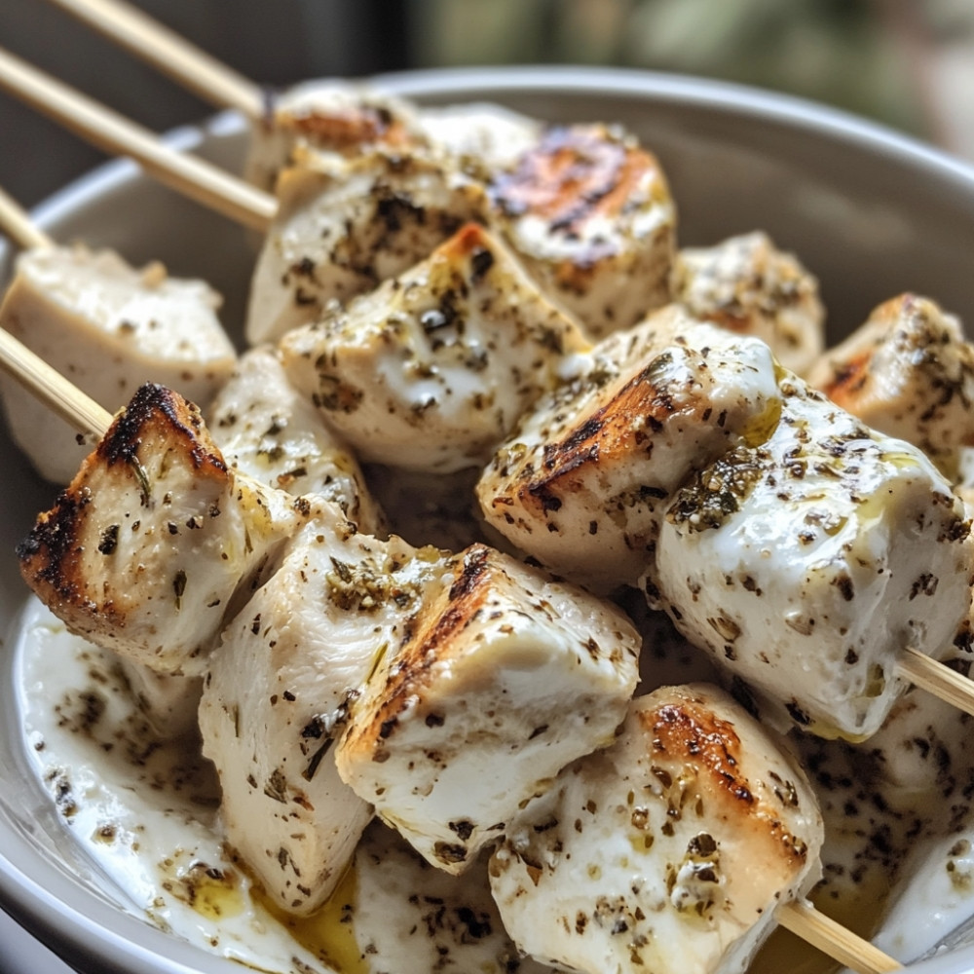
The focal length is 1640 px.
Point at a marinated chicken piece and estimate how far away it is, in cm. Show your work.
Pixel: (305, 700)
Edge pixels: (264, 887), (349, 522)
Span in the image = √((349 - 264)² + (887 - 522)²) = 375 px
Actual span ≈ 5.6 cm
Depth = focal length · actual span / span in the image = 1640 · 5.6 / 375 = 24.5 cm
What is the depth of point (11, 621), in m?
0.28
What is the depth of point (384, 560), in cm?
25.4
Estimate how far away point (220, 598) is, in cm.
24.5
